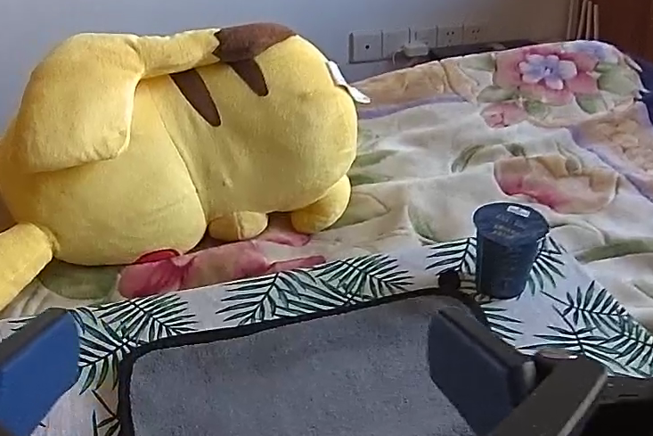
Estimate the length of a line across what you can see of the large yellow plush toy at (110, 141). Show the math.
Actual size ≈ 23.0 cm
Edge pixels: (81, 35), (142, 254)
Apparent size = √((142 - 81)² + (254 - 35)²) = 227 px
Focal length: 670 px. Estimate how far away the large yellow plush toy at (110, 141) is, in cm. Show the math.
Distance from the camera = focal length · actual size / apparent size = 670 · 23.0 / 227 = 67.9 cm
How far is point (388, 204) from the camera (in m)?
0.748
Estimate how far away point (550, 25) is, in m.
1.854
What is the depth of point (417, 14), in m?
1.769
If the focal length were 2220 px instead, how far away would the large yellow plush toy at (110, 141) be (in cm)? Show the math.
Distance from the camera = focal length · actual size / apparent size = 2220 · 23.0 / 227 = 224.9 cm
